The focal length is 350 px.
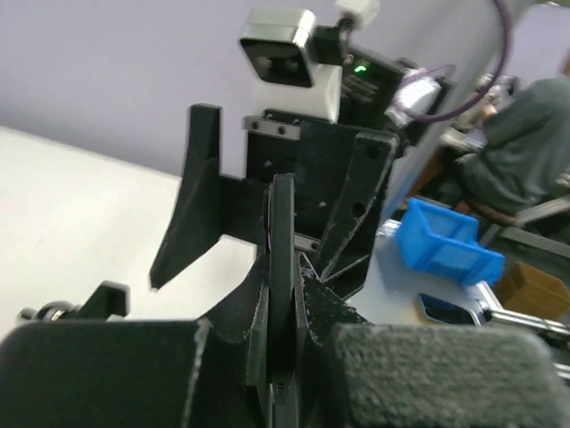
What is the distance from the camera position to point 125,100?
29.37 inches

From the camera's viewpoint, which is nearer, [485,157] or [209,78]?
[209,78]

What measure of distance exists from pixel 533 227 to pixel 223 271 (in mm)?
2759

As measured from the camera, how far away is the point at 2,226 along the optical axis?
1.730 feet

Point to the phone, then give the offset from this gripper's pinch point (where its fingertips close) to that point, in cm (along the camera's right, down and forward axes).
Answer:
[448,310], offset (35.3, 18.1, 60.6)

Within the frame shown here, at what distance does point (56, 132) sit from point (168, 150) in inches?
9.80

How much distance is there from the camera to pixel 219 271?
62.0 cm

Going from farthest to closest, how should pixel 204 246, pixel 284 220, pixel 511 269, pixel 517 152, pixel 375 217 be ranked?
pixel 511 269, pixel 517 152, pixel 204 246, pixel 375 217, pixel 284 220

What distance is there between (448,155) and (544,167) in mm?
484

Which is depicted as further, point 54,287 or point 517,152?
point 517,152

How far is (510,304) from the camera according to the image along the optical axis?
2.197 meters

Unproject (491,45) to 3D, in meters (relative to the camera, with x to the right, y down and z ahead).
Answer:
(0.405, -0.346, 0.686)

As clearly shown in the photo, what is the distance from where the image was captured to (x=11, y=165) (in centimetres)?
63.2

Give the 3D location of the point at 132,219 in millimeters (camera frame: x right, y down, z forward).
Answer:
(-284, 0, 638)

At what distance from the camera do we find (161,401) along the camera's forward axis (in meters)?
0.030

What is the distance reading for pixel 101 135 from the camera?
2.590 ft

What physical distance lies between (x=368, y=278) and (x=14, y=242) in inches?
25.07

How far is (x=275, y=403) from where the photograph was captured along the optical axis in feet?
0.347
